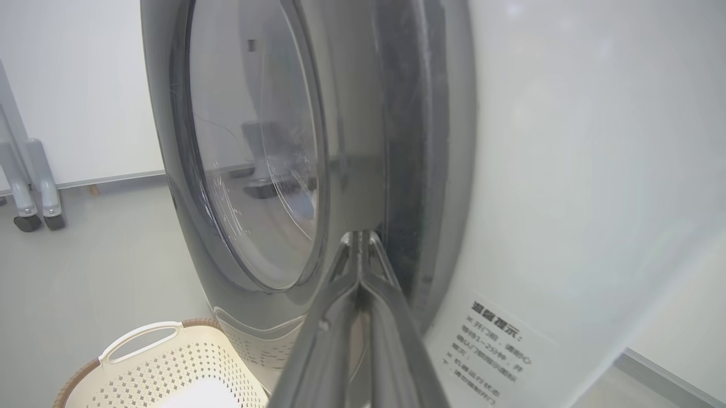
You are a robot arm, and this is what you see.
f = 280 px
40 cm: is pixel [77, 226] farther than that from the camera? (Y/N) Y.
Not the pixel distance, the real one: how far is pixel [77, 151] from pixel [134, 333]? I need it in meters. 0.893
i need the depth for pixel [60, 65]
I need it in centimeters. 77.4
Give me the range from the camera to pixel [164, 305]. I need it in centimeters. 63.9
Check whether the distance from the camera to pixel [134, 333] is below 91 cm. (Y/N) Y.
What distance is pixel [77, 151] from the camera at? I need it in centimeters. 90.1
